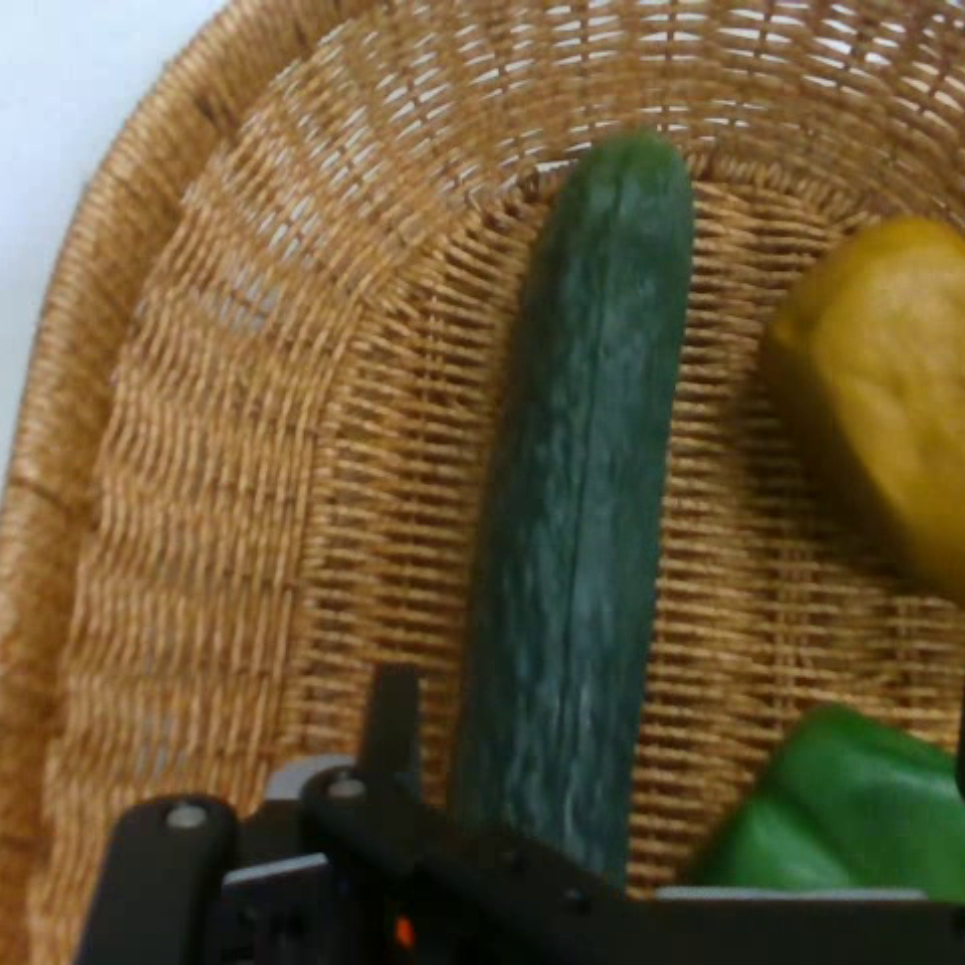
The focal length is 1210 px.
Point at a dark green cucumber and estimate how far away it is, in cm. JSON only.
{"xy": [577, 503], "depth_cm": 24.6}
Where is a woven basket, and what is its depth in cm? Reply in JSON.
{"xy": [175, 425], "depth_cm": 28.8}
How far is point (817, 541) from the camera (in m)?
0.293
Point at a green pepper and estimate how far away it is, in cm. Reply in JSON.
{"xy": [867, 809], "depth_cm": 21.8}
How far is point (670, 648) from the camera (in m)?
0.288
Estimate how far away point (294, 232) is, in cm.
30.8
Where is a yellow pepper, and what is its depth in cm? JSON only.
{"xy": [945, 421], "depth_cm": 24.7}
